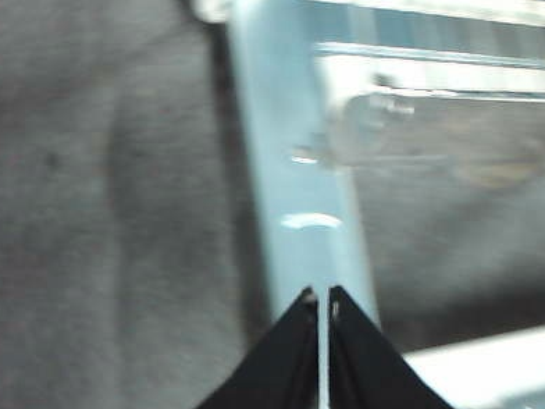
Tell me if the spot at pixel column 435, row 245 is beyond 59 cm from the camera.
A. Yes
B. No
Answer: B
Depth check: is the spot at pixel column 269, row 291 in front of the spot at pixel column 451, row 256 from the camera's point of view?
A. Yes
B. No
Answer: A
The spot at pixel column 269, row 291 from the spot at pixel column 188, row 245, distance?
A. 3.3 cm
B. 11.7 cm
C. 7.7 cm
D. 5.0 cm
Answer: A
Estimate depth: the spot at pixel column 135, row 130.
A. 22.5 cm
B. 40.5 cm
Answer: A
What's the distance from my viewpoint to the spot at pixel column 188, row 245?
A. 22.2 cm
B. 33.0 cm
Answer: A
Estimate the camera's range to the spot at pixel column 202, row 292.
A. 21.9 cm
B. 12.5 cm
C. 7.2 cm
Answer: A
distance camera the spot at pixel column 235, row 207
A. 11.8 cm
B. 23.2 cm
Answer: B
